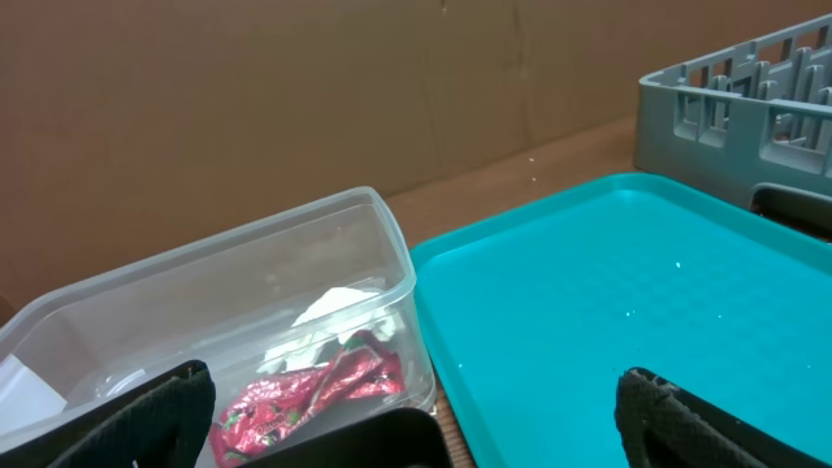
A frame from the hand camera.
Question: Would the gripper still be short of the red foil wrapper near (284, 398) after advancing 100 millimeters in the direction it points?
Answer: yes

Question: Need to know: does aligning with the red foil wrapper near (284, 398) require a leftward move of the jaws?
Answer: yes

